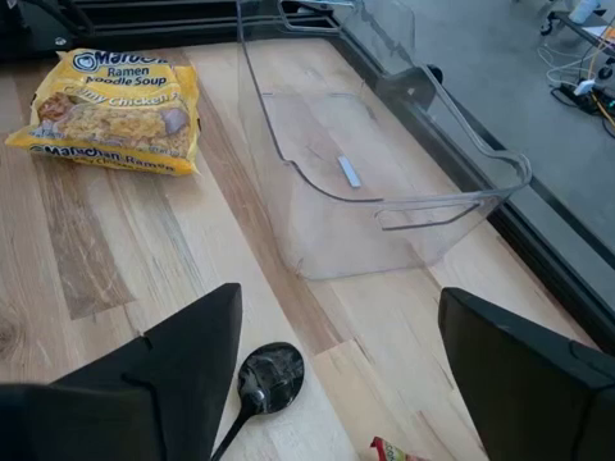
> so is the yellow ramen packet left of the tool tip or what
Yep.
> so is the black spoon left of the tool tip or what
Yep.
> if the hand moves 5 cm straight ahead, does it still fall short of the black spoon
Yep.
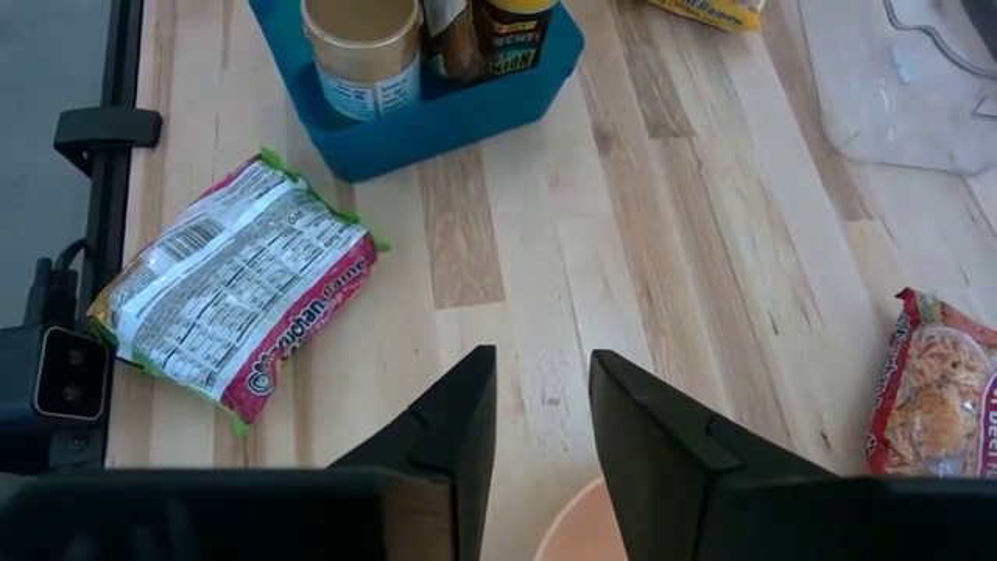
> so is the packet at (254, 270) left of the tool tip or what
Yep.
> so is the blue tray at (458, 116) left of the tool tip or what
Yep.
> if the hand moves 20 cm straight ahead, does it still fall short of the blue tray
Yep.
